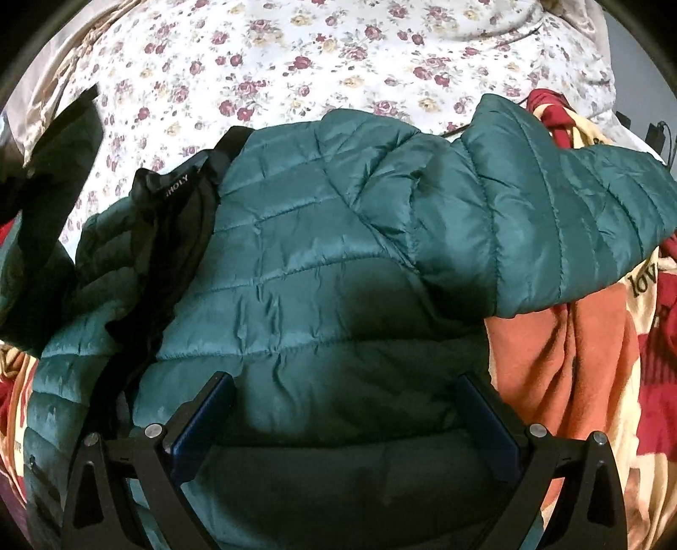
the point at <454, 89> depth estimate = 0.236 m
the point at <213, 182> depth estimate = 0.214 m
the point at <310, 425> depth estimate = 0.101 m
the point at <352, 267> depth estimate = 0.146 m
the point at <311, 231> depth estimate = 0.164 m
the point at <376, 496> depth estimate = 0.076 m
